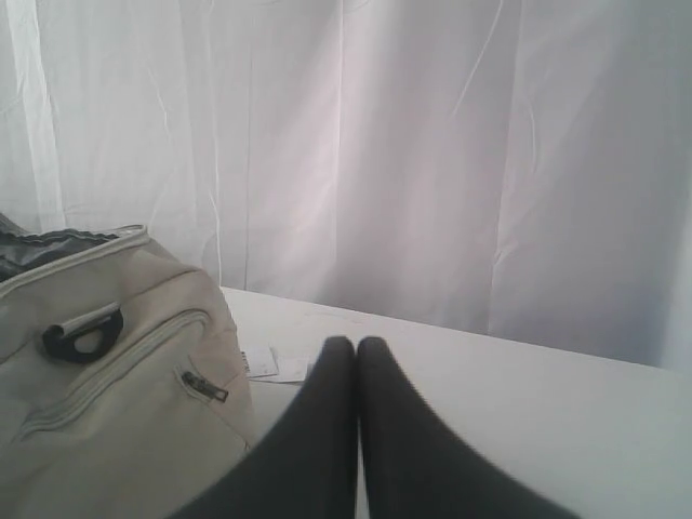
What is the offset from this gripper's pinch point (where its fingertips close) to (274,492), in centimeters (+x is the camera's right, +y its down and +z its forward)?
(-1.0, -0.3, -5.6)

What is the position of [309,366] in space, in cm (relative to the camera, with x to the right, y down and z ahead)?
(-4.2, 15.1, 62.4)

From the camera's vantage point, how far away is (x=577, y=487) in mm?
472

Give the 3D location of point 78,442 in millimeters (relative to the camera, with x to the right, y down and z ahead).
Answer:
(-148, 115, 299)

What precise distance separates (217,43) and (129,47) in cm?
16.8

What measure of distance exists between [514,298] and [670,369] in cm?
22.3

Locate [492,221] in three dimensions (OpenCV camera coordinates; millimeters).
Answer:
(210, -22, 764)

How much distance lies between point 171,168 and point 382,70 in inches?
16.03

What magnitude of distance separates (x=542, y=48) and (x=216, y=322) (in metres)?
0.540

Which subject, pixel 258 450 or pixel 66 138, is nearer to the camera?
pixel 258 450

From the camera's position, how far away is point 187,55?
85.7 cm

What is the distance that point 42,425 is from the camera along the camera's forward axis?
29.2 centimetres

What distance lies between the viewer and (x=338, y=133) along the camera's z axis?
805mm

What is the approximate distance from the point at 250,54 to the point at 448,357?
20.98 inches

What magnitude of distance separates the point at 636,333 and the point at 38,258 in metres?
0.729

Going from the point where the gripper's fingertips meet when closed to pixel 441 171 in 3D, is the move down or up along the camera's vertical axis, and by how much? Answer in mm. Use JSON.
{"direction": "up", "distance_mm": 127}

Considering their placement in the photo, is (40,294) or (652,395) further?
(652,395)

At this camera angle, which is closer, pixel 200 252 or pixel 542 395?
pixel 542 395

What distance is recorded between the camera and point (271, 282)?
0.915 meters

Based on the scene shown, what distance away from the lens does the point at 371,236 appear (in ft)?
2.716

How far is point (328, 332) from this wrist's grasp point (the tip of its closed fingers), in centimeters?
60.2

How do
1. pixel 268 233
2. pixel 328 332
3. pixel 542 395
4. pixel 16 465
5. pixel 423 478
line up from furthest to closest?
pixel 268 233, pixel 328 332, pixel 542 395, pixel 16 465, pixel 423 478

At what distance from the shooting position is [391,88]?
0.760 m

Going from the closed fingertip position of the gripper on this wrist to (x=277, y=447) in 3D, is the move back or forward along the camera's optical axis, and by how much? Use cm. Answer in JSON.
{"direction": "back", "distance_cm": 4.4}

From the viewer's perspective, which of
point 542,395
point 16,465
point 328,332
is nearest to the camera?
point 16,465

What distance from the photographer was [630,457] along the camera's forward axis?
1.696 feet

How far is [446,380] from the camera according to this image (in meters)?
0.625
